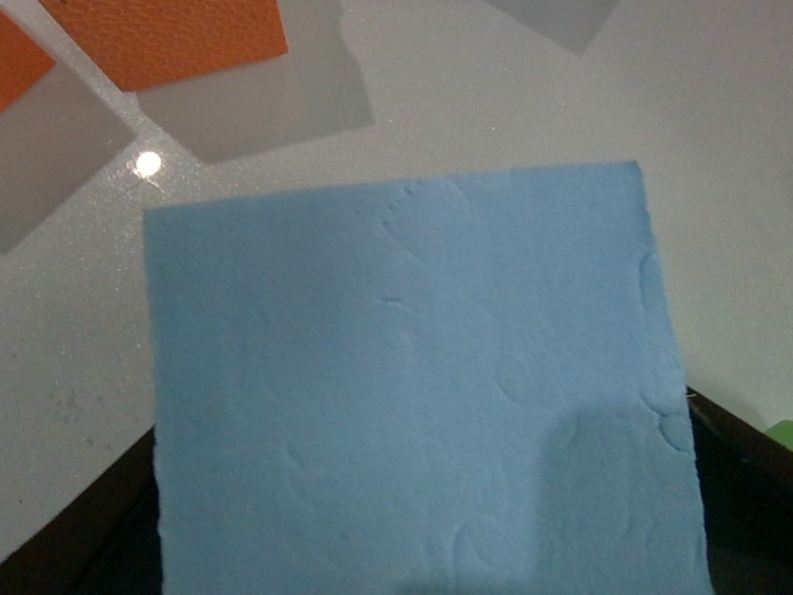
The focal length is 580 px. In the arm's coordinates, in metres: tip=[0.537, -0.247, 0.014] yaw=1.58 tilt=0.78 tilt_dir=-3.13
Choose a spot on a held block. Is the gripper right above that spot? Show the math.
Held block: at (421, 393)
Spot straight below the gripper: (413, 377)
Gap right in the image: about -0.003 m
Gap up in the image: about -0.004 m
Image right, in the arm's axes = (cos(yaw), sin(yaw)) = (cos(1.58), sin(1.58)) = (-0.009, 1.000)
Image up, in the arm's axes = (-sin(yaw), cos(yaw)) = (-1.000, -0.009)
Move = gap right * image right + gap up * image up = -0.003 * (-0.009, 1.000) + (-0.004) * (-1.000, -0.009) = (0.004, -0.003) m
Target = tip + move = (0.537, -0.247) + (0.004, -0.003) = (0.541, -0.250) m
Distance to move = sqrt(0.004^2 + (-0.003)^2) = 0.005 m
Lined up (within 0.02 m)? 0.005 < 0.02, so yes
